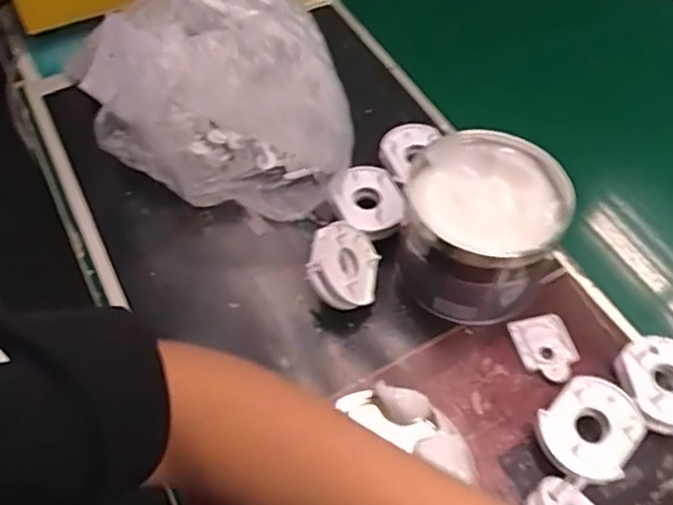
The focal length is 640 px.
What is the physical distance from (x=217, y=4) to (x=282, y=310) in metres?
0.294

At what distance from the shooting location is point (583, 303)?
557 mm

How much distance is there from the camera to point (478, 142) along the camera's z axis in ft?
1.792

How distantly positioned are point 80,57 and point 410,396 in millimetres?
502

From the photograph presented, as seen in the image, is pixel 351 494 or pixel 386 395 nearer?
pixel 351 494

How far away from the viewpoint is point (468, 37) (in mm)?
1414

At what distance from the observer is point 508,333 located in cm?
54.1

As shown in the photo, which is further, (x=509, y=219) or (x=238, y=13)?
(x=238, y=13)

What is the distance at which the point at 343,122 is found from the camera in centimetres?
58.7

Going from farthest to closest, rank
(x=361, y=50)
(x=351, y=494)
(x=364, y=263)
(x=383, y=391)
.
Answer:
(x=361, y=50) > (x=364, y=263) > (x=383, y=391) > (x=351, y=494)

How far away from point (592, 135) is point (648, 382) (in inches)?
43.42

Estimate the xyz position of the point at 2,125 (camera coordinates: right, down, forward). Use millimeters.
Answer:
(-694, -263, 1350)

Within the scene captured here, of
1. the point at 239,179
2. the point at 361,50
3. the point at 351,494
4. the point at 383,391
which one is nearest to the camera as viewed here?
the point at 351,494

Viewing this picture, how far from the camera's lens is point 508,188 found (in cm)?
54.2

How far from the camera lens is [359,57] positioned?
0.770 m

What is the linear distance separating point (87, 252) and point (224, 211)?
129 millimetres

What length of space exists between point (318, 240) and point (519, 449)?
227 millimetres

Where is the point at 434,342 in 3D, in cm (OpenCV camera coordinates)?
(8.2, 7.5, 53.6)

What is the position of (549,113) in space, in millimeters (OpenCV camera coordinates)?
(493, -322, 1479)

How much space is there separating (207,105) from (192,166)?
0.214 feet

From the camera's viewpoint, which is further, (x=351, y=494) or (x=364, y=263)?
(x=364, y=263)

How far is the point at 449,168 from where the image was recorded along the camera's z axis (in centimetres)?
54.8

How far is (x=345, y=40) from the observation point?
785mm
